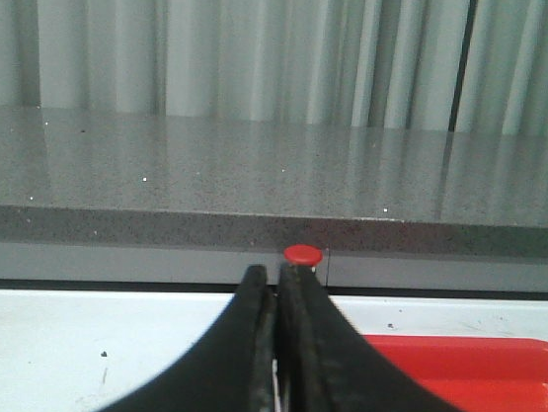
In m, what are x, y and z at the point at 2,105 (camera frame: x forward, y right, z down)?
(1.034, -0.573, -0.213)

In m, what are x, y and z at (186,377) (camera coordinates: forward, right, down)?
(0.071, -0.013, 0.025)

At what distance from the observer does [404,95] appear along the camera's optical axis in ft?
3.317

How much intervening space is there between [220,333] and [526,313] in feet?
1.845

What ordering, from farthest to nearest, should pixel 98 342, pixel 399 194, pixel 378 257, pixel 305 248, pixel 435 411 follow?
pixel 399 194 → pixel 378 257 → pixel 305 248 → pixel 98 342 → pixel 435 411

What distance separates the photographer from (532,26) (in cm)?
97.4

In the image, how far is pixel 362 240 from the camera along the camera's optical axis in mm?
543

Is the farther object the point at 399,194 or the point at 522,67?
the point at 522,67

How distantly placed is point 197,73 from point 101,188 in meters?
0.511

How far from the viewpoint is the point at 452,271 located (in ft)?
1.878

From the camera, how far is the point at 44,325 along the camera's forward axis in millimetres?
478

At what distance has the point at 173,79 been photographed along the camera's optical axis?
1.001 meters

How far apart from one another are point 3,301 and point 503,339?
1.616 ft

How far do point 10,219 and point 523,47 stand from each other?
0.983m

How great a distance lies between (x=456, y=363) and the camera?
16.84 inches

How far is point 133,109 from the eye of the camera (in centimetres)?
104.2

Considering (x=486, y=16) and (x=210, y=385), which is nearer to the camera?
(x=210, y=385)

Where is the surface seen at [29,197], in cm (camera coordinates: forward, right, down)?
(53.6, -26.7, -1.0)

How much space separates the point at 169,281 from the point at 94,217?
11.0cm

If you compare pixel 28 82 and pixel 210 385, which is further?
pixel 28 82

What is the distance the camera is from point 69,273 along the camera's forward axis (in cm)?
54.9

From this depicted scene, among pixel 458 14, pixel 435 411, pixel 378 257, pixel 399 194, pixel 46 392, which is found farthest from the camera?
pixel 458 14

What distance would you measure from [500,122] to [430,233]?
0.689 m
